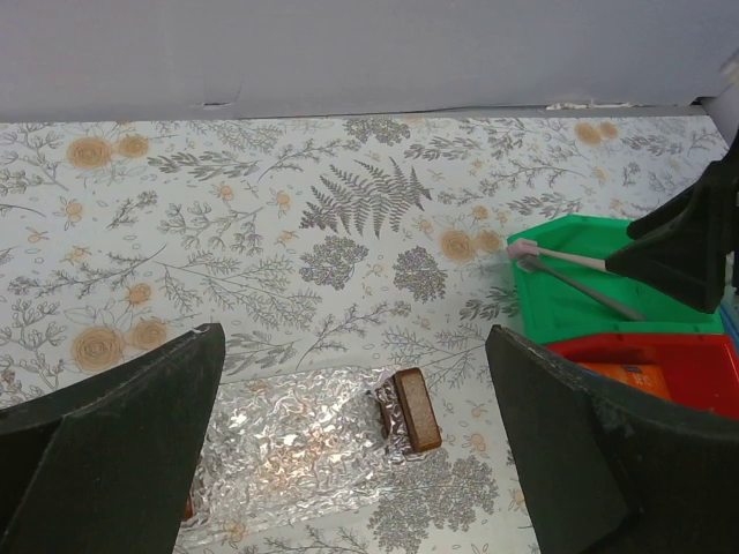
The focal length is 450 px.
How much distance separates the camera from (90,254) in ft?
1.33

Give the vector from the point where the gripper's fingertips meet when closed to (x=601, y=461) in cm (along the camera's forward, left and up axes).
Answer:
(-6.8, -4.5, -1.5)

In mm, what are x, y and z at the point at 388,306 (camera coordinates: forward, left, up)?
(448, -28, -25)

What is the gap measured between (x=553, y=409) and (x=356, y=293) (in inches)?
13.73

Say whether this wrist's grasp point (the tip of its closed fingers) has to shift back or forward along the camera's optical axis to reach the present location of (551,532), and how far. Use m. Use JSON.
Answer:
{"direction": "back", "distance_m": 0.048}

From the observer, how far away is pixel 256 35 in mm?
437

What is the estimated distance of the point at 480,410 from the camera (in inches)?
16.74

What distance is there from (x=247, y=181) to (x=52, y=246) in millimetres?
187

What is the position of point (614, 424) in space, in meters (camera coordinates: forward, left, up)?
(0.077, -0.044, -0.025)

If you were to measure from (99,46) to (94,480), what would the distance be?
45.6cm

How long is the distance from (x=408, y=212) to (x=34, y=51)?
1.243 ft

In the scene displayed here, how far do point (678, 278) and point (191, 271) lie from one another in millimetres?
389

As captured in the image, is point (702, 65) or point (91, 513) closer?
point (91, 513)

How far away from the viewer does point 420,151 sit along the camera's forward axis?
539mm

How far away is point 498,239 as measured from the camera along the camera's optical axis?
1.676 feet

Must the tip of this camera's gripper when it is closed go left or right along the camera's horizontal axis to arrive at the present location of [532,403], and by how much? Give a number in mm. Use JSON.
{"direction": "right", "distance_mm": 44}

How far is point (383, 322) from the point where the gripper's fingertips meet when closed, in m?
0.29

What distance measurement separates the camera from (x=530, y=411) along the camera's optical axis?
11.4 cm

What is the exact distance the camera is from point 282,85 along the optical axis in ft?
1.64

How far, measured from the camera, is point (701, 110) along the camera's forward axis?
71.4 centimetres

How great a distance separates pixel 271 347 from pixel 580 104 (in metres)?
0.57

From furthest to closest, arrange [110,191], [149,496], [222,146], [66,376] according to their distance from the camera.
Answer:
[222,146] → [110,191] → [66,376] → [149,496]

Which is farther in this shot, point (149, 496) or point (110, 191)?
point (110, 191)

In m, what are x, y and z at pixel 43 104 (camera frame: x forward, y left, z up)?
(0.442, 0.313, 0.175)

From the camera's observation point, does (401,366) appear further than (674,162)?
No

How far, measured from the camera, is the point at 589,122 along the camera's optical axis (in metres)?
0.63

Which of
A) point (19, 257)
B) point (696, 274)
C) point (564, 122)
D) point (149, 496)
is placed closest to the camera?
point (149, 496)
